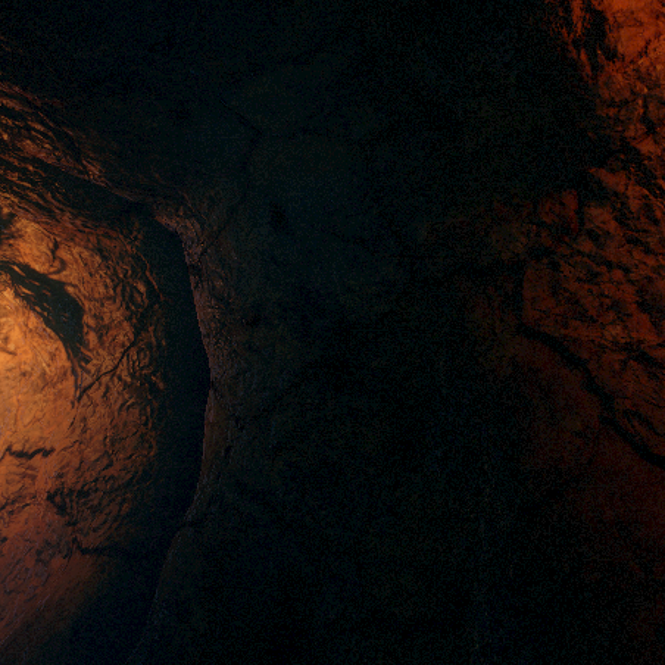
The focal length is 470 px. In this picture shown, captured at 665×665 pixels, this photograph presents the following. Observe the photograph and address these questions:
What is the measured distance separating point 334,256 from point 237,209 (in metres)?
1.17

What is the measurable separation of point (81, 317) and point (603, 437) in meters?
6.11

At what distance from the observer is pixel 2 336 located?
724cm

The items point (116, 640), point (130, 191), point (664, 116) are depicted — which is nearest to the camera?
point (664, 116)

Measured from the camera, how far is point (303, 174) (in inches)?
178

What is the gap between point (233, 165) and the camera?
4.75 metres

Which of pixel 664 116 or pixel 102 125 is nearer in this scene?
pixel 664 116

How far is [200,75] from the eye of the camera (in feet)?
13.8

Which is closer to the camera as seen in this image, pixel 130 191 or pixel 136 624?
pixel 136 624

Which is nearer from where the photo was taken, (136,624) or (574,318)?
(574,318)

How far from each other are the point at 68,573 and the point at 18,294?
387 centimetres

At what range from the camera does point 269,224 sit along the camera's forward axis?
4.80 m

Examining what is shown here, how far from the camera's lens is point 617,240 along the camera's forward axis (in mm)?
2936

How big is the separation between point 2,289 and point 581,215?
7.30 metres

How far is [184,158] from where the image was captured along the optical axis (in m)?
4.67

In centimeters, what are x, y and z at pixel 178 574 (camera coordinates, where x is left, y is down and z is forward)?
(127, 202, 396)

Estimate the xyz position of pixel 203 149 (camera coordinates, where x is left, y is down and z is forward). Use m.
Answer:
(1.23, -1.77, 4.67)

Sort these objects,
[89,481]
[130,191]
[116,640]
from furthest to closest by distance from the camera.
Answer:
1. [89,481]
2. [130,191]
3. [116,640]

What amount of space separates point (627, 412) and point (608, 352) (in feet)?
1.31

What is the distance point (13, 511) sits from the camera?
20.3 feet

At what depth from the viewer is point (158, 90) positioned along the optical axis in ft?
14.0

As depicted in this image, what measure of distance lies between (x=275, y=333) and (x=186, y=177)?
6.07 ft

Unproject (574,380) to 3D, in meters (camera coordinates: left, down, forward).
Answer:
(-1.51, 0.30, 2.84)
